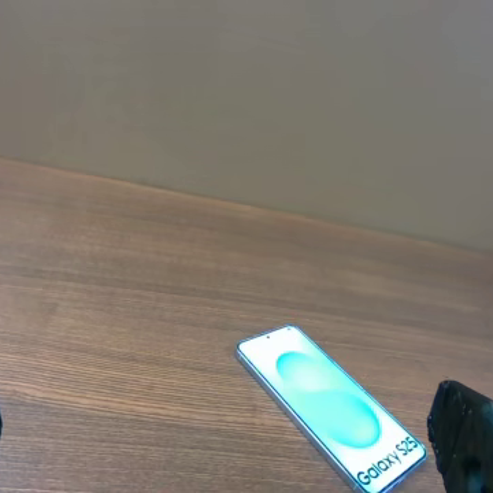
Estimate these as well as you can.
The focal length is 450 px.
To aim the TCP right at the phone at pixel (x=330, y=408), is that up or down in the image?
Down, in the image.
How far must you still advance to be level with the phone at pixel (x=330, y=408)?
Close to 6.7 inches.
hmm, the phone at pixel (x=330, y=408)... left of my hand or right?
Going by the photo, right.
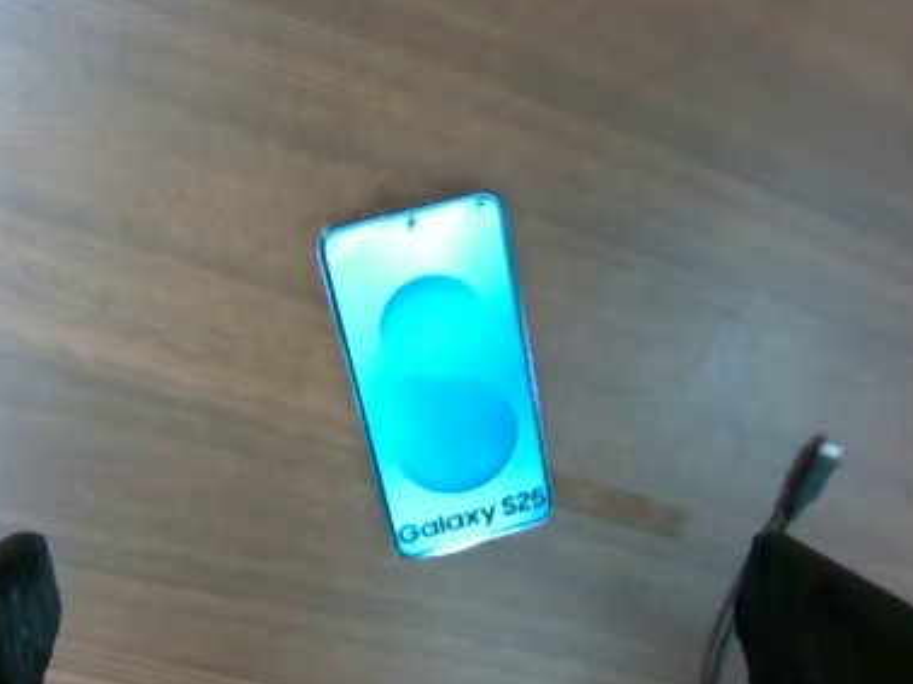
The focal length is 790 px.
How far must you still advance to be level with the phone at pixel (x=448, y=380)?
Close to 7.4 inches.
hmm, the phone at pixel (x=448, y=380)... left of my hand or right?
Going by the photo, right.
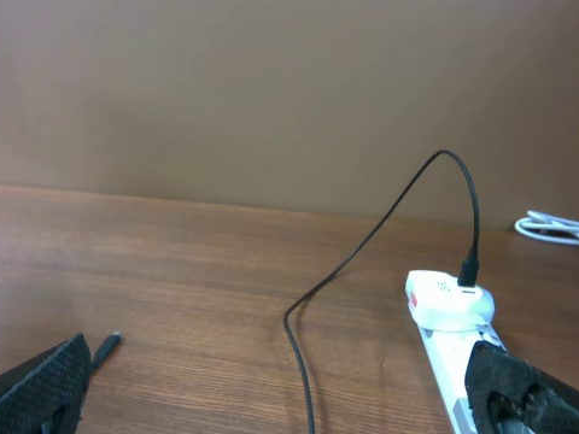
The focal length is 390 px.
How far must you still advance to be level with the adapter at pixel (x=450, y=300)?
Close to 8.2 inches.
hmm, the adapter at pixel (x=450, y=300)... left of my hand or right?
Going by the photo, right.
